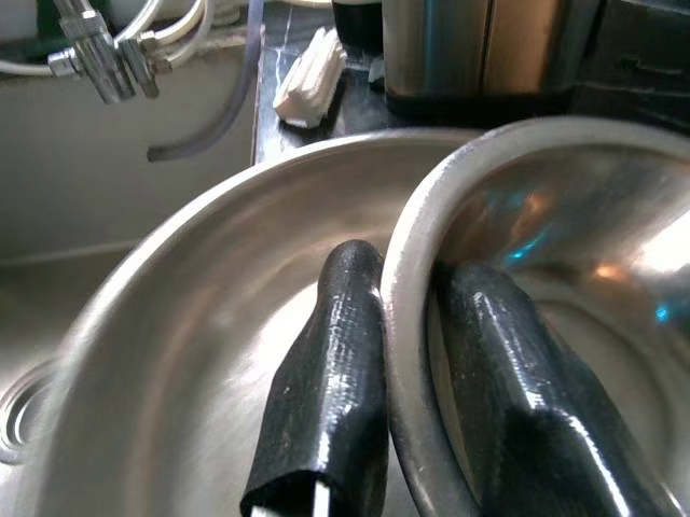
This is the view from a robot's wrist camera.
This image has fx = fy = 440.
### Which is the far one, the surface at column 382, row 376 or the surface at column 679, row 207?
the surface at column 679, row 207

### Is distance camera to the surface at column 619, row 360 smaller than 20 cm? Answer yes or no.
yes

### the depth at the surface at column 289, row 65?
31.8 cm

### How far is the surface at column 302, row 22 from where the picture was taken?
36.6 cm

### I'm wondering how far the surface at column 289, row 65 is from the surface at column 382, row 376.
30.3 cm

